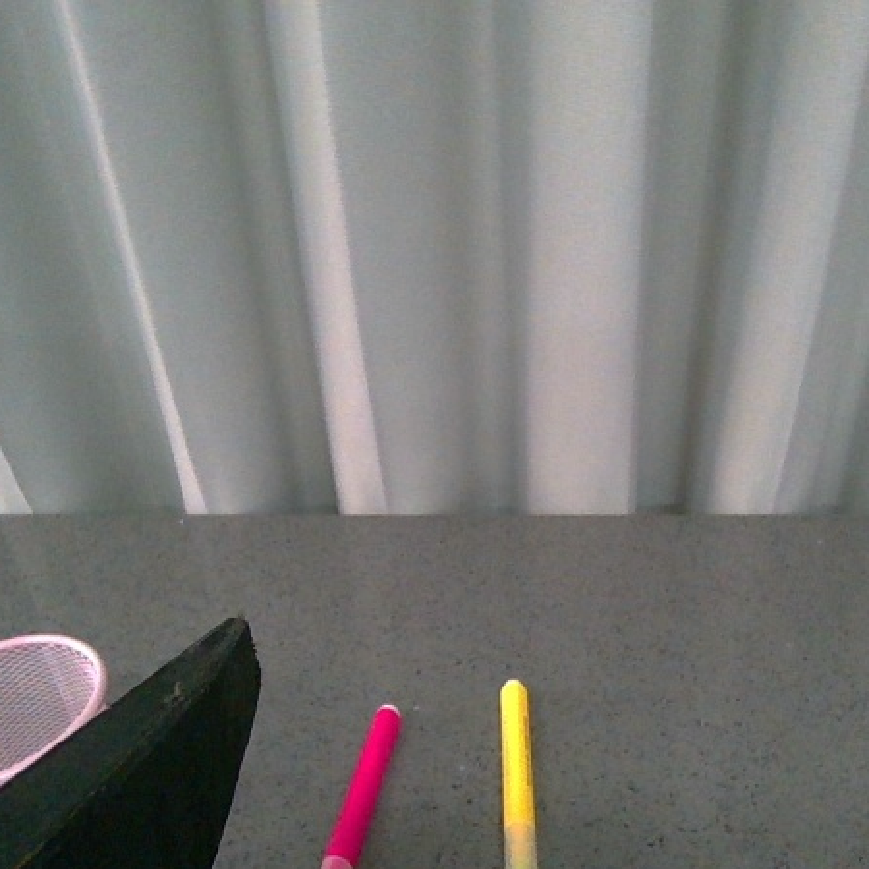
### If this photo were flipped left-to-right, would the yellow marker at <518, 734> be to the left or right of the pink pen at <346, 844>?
left

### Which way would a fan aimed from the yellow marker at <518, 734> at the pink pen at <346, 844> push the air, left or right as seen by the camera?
left

